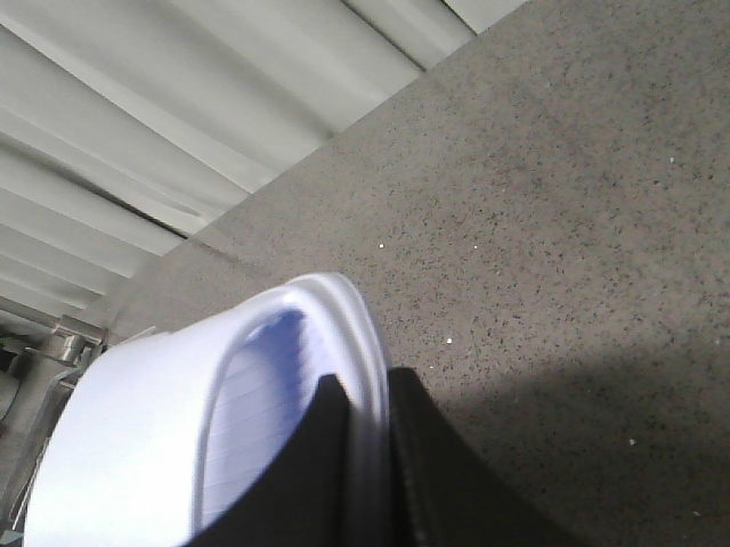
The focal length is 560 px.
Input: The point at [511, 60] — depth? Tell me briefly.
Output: Depth: 52.7 centimeters.
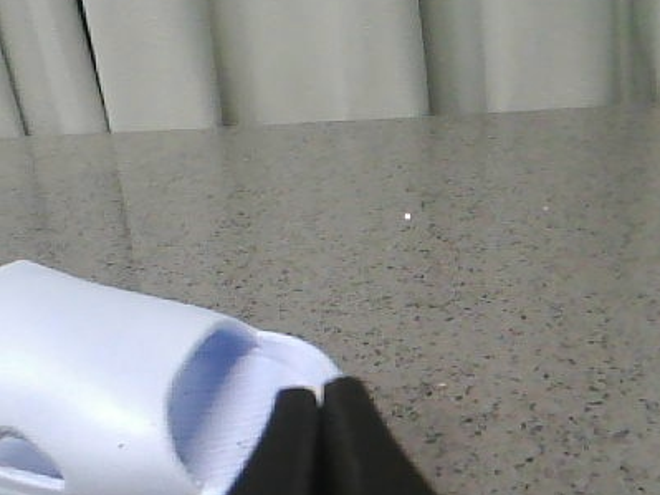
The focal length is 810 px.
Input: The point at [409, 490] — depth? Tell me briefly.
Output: Depth: 8.5 centimeters.
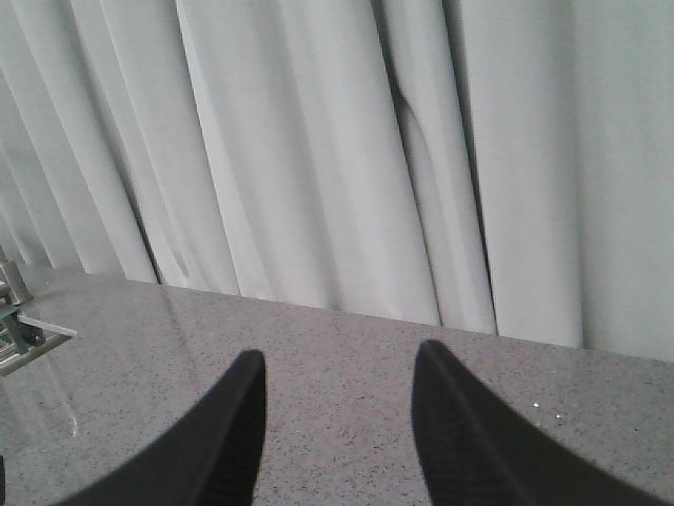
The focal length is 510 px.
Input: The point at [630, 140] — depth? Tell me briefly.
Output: Depth: 50.1 centimeters.
